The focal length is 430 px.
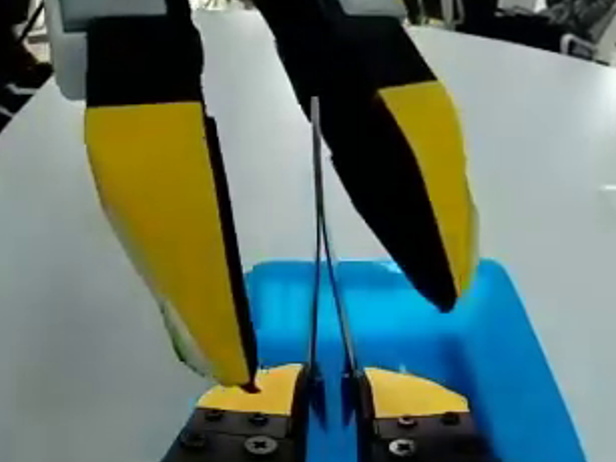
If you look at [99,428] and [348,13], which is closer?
[348,13]

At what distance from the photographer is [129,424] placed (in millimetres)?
168

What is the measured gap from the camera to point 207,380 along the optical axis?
192mm

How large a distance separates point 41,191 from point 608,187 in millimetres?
504

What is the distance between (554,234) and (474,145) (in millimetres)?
123

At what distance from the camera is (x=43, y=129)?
32.5cm

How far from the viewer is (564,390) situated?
19.4cm

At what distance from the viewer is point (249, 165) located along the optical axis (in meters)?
0.32

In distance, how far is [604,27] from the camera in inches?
64.26

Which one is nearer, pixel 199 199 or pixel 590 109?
pixel 199 199

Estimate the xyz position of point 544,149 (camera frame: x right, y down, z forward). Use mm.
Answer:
(246, -79, 386)

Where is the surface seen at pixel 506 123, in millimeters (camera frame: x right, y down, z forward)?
(218, -114, 418)

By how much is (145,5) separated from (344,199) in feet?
0.77

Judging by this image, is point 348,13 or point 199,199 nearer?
point 199,199

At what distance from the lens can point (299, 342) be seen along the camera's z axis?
20.5 cm

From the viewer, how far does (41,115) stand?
342 millimetres
